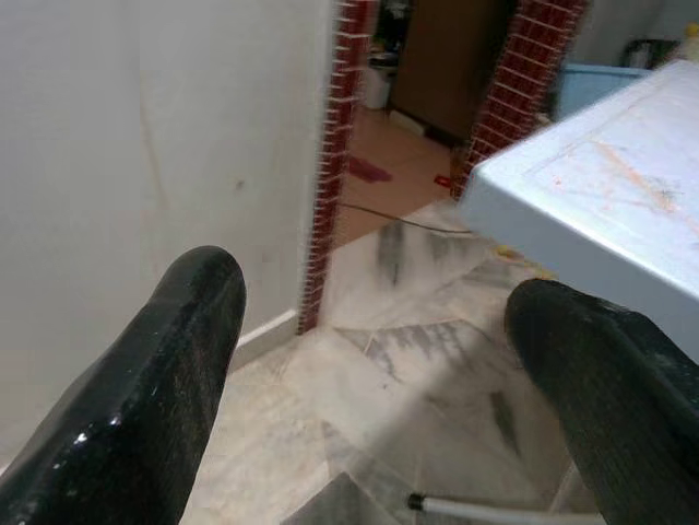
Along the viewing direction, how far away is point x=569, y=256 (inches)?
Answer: 11.6 in
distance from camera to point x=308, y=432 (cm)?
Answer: 88.6 cm
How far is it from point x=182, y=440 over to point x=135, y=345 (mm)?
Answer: 17 mm
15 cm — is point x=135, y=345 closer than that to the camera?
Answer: yes
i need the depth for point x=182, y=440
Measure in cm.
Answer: 6.8 cm
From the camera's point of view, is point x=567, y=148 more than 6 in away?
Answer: yes
